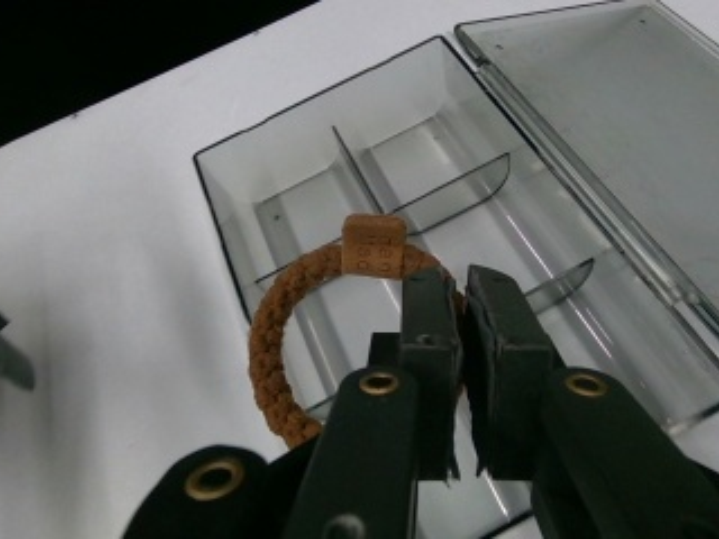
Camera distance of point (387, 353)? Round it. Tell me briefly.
About 9 centimetres from the camera.

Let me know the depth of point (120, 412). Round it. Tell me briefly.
About 23 centimetres from the camera.

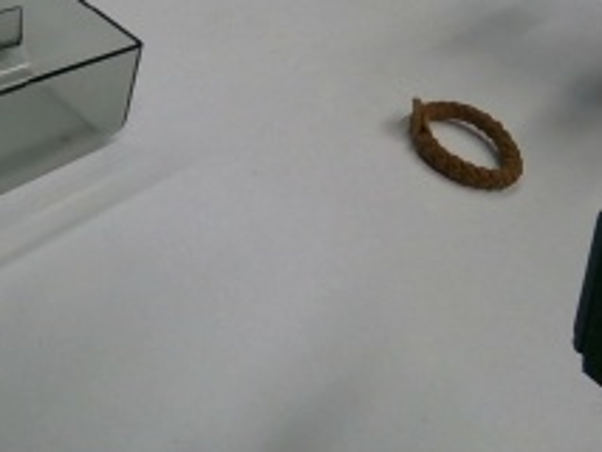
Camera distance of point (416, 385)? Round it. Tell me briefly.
About 19 centimetres from the camera.

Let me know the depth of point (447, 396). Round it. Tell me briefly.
About 19 centimetres from the camera.

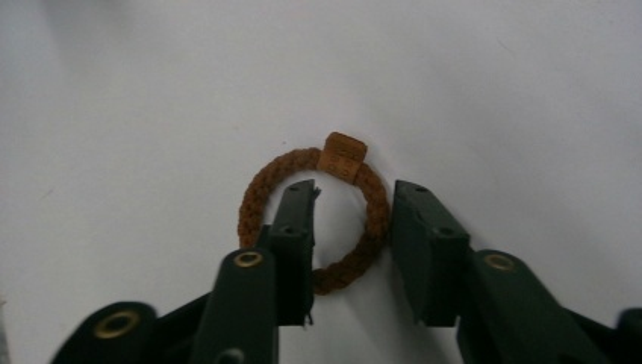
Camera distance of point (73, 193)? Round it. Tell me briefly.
About 14 centimetres from the camera.

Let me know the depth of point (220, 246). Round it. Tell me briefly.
About 12 centimetres from the camera.

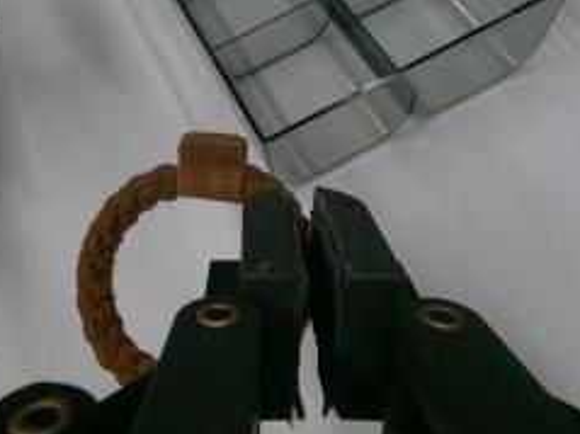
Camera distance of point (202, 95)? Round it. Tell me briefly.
About 24 centimetres from the camera.

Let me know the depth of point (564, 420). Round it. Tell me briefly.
About 6 centimetres from the camera.

